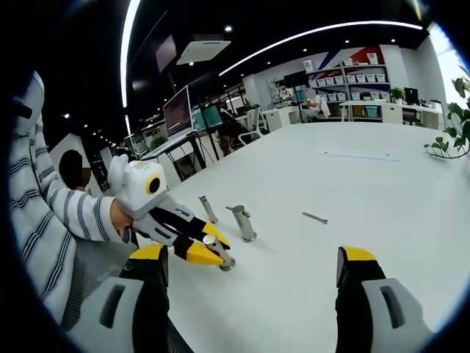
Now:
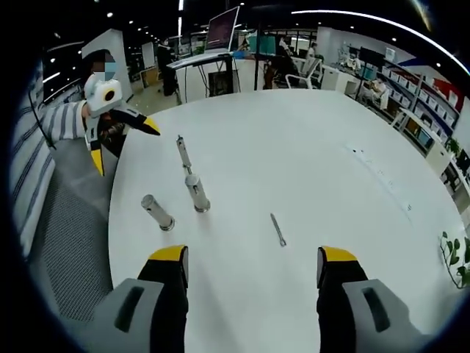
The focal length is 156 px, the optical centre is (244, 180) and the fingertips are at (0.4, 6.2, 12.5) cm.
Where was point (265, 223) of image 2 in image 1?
[302, 220]
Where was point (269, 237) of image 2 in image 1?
[312, 225]
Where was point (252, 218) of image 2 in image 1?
[292, 222]
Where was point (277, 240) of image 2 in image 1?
[319, 222]
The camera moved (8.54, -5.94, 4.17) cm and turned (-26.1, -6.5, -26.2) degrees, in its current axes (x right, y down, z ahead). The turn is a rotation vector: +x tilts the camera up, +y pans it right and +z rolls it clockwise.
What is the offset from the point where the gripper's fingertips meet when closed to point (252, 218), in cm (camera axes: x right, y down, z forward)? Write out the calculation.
Match in image 1: (292, 222)
Lens distortion: small
Without the rotation = (292, 222) rotated by (26.1, 6.5, 26.2) degrees = (301, 173)
Shift in x = 301 - 252 = 49 px
Pixels from centre = 301 - 244 = 57 px
Depth = (focal length * move right - pixels from centre * move ahead) / shift = (156 * 8.54 - 57 * 4.17) / 49 = (1332.24 - 237.69) / 49 = 1094.55 / 49 = 22.3 cm
Right of the camera = (x - centre x) * depth / focal length = (252 - 244) * 22.3 / 156 = 1.1 cm
Down from the camera = (y - centre y) * depth / focal length = (218 - 180) * 22.3 / 156 = 5.4 cm
Offset = (right, down, depth) - fingertips = (1.1, 5.4, 22.3) - (0.4, 6.2, 12.5) = (0.7, -0.8, 9.8) cm
Between the fingers? no
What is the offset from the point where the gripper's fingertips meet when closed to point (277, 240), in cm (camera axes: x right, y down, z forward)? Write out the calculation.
Match in image 1: (319, 222)
Lens distortion: too large to triangulate
Estimated depth ~ 19.3 cm
Right of the camera ~ 4.4 cm
Down from the camera ~ 8.1 cm
Offset = (right, down, depth) - fingertips = (4.4, 8.1, 19.3) - (0.4, 6.2, 12.5) = (4.0, 1.9, 6.8) cm
Between the fingers? no
